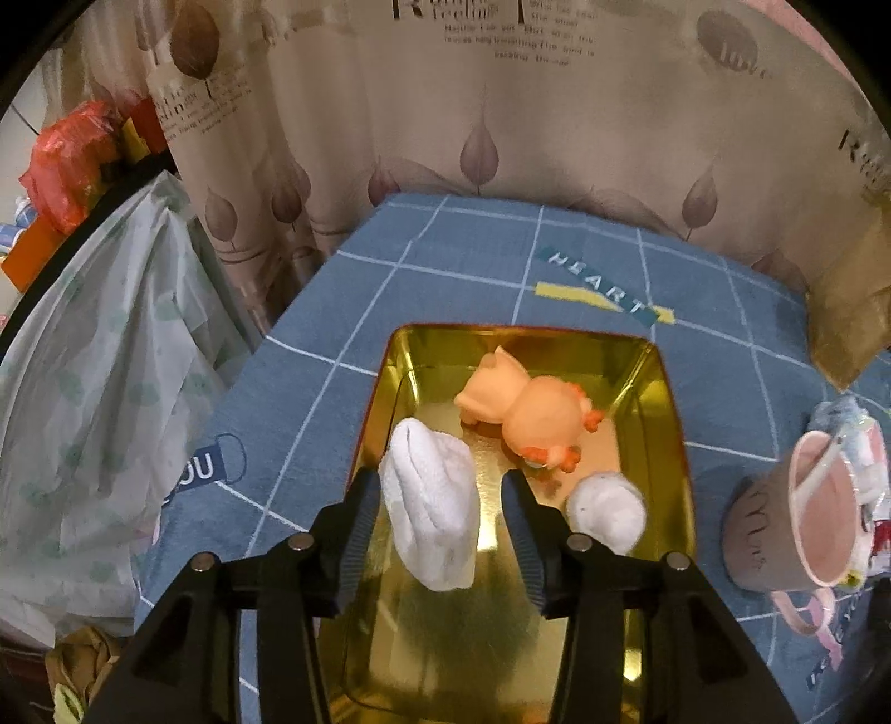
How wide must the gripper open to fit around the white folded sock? 38 mm.
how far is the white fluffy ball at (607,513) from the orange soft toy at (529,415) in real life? 69 mm.
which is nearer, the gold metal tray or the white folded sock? The white folded sock.
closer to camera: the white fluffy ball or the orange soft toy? The white fluffy ball.
